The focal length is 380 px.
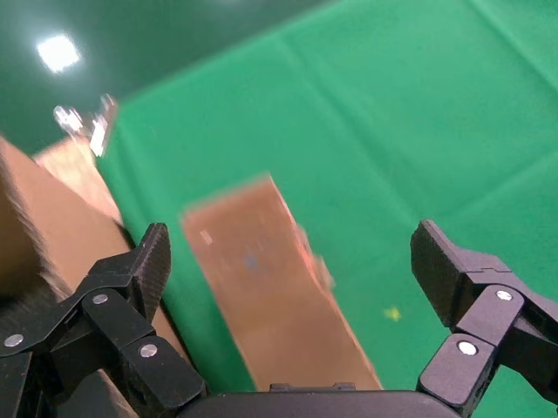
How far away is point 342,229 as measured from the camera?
0.436 metres

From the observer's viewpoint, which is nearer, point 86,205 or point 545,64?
point 86,205

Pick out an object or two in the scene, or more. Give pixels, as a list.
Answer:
- box (270, 286)

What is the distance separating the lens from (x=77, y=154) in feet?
1.396

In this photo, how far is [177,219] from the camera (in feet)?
1.379

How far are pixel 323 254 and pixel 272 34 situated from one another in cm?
28.3

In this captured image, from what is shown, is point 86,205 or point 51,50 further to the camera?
point 51,50

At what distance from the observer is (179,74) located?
1.499 feet

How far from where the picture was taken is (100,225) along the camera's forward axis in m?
0.337

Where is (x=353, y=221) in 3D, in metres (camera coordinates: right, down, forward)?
(0.085, 0.015, 0.439)

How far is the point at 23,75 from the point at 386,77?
1.445ft

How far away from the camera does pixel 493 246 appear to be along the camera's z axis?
1.467 feet

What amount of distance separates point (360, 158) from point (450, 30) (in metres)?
0.220

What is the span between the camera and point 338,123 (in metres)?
0.463

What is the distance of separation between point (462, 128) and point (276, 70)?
0.240 metres

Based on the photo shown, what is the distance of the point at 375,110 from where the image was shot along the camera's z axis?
0.470 m

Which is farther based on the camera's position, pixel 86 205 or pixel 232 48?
pixel 232 48

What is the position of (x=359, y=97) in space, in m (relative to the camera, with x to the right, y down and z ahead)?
(0.099, -0.137, 0.472)
